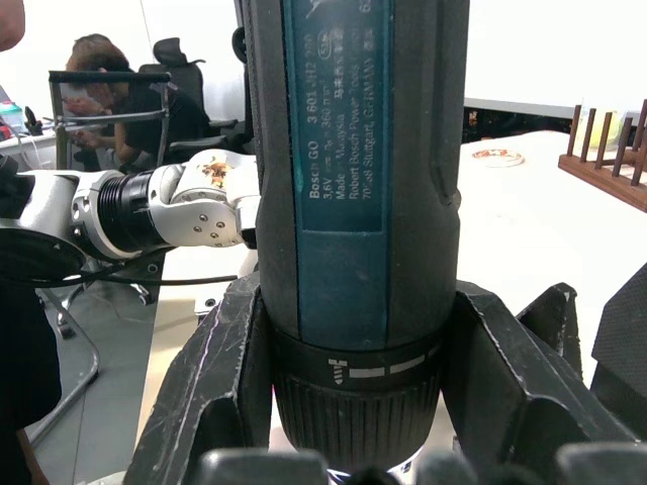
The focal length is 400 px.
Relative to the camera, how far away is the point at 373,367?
0.221 feet

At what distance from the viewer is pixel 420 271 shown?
0.211ft

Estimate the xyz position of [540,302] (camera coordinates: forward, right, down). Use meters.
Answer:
(0.121, 0.066, 0.019)

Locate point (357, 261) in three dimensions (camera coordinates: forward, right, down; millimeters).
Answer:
(62, 5, 3)

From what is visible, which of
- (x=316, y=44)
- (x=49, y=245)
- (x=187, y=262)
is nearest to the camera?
(x=316, y=44)

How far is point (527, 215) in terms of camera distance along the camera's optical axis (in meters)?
0.475

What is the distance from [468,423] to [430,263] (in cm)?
3.3

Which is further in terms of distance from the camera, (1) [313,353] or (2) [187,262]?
(2) [187,262]

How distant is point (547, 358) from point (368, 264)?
0.102 ft

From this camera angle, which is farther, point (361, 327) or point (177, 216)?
point (177, 216)

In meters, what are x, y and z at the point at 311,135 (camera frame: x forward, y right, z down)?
(0.060, -0.002, -0.015)

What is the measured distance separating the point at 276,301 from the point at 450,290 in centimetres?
3.1

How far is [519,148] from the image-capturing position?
0.751 m

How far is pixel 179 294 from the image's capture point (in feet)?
1.236

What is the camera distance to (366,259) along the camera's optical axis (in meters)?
0.062

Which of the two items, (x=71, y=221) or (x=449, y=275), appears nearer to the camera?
(x=449, y=275)

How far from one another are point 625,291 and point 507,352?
10.0 centimetres

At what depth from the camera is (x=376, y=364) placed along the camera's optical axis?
0.067 m

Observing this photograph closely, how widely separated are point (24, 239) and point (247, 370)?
0.881ft

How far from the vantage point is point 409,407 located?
0.241ft

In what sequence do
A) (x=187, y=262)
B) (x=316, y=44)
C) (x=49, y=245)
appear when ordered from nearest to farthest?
(x=316, y=44) < (x=49, y=245) < (x=187, y=262)

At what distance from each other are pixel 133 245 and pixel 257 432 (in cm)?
25.2

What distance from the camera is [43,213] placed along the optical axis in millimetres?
261
